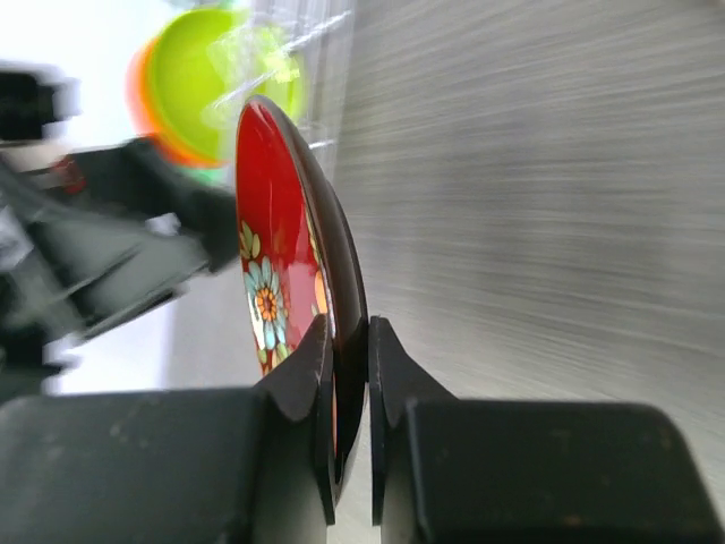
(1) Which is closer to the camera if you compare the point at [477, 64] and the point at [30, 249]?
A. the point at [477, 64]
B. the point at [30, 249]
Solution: B
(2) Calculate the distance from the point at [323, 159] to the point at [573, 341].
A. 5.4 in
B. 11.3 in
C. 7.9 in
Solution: B
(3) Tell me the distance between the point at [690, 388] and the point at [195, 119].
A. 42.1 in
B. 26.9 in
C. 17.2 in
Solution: C
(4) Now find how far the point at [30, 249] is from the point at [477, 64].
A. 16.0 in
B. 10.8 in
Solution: B
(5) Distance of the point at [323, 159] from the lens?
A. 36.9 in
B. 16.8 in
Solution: B
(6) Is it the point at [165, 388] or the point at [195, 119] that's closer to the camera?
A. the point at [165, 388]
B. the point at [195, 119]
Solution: B
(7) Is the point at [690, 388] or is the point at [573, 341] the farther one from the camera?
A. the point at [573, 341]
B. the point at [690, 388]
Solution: A
